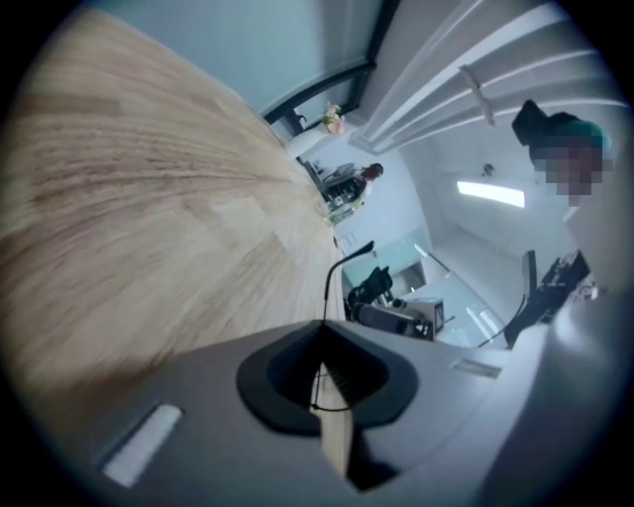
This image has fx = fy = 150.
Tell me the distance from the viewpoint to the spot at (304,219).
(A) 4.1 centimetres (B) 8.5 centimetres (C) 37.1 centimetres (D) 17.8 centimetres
C
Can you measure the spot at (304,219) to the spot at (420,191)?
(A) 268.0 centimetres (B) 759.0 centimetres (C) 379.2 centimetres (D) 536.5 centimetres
C
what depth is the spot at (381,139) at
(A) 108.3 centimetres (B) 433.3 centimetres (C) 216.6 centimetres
C
